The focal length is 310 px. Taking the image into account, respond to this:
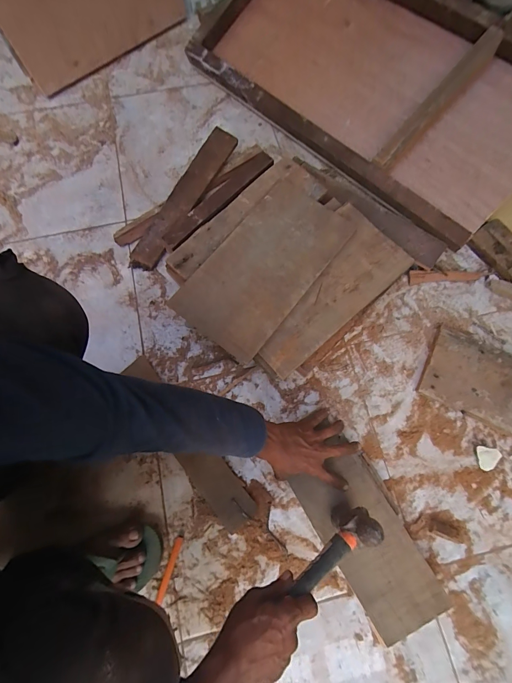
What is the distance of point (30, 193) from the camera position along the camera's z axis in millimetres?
729

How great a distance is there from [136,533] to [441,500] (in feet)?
1.72

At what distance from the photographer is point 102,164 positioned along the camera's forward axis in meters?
0.77

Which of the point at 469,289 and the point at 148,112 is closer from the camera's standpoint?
the point at 469,289

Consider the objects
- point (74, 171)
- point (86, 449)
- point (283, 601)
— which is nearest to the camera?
point (86, 449)

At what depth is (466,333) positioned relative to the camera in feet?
2.06

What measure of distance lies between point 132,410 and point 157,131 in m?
0.79

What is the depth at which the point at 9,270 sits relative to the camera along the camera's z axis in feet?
0.93

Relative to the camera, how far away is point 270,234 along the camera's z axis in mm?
595

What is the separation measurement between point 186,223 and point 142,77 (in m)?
0.51

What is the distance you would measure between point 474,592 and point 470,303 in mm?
523

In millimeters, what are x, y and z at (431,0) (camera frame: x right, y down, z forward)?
(389, -754, 688)

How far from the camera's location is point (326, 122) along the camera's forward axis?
0.77m

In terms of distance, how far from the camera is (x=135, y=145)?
774 mm

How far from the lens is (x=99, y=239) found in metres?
0.70

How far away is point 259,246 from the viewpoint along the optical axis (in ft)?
1.91

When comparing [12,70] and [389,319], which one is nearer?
[389,319]

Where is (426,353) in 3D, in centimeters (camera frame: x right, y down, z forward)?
(34.3, 2.4, 62.6)

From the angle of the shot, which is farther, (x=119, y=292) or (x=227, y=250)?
(x=119, y=292)

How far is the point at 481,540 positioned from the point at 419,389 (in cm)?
26.4

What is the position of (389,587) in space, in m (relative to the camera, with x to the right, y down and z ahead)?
(0.207, 0.382, 0.482)

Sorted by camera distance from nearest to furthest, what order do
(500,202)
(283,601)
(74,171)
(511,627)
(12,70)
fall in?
(283,601)
(511,627)
(500,202)
(74,171)
(12,70)

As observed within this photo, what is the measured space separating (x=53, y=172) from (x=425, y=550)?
1.12 meters
